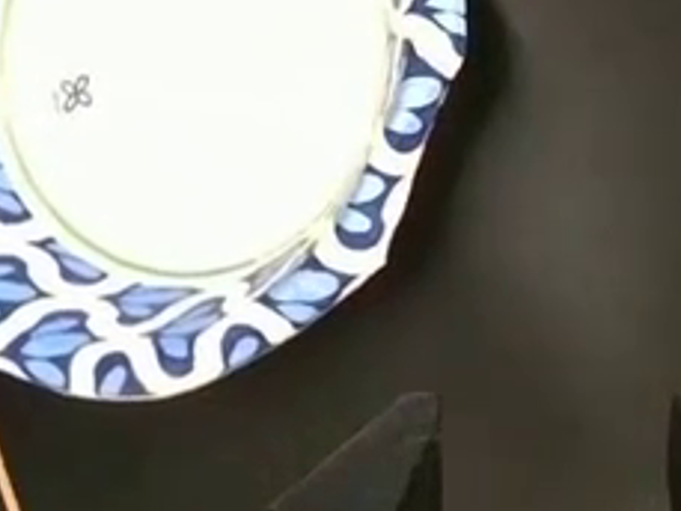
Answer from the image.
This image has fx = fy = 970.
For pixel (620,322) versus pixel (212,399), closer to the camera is pixel (620,322).
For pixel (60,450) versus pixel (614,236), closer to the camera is pixel (614,236).
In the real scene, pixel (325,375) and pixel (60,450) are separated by four inches, point to point.
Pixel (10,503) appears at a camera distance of thirteen inches.
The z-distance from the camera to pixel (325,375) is eleven inches.
